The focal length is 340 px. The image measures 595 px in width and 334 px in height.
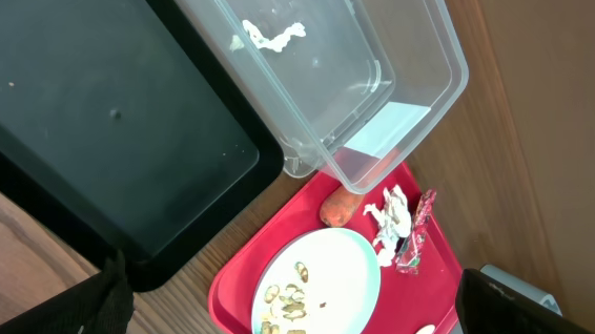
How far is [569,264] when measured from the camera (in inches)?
28.70

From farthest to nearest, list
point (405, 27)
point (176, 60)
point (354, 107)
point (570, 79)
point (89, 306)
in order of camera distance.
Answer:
point (570, 79)
point (354, 107)
point (405, 27)
point (176, 60)
point (89, 306)

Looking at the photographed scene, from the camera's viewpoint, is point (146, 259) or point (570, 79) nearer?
point (146, 259)

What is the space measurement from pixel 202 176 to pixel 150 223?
0.211ft

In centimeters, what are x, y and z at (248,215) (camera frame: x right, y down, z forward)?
(-5.3, 5.3, 36.9)

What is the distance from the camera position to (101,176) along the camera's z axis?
29.4cm

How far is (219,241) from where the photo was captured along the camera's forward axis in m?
0.358

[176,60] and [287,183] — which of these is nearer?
[176,60]

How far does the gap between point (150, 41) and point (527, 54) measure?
1.674 ft

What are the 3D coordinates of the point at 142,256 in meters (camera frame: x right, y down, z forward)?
(-0.148, 0.086, 0.322)

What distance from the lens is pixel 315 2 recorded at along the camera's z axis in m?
0.367

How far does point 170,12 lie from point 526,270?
2.592ft

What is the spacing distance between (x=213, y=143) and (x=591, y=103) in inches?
20.49

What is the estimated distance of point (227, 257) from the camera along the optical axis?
1.203ft

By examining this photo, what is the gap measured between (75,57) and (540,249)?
0.863 meters

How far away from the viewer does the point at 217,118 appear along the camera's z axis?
33.5 centimetres

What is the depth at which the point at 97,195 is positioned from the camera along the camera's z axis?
295 millimetres

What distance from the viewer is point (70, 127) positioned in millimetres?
278

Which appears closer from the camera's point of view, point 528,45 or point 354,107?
point 354,107

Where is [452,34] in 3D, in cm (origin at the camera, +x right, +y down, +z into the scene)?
(15.1, -12.9, 33.0)

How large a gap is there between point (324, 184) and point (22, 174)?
0.942 feet

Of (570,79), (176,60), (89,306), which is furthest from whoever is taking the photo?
(570,79)

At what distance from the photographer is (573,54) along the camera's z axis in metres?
0.454
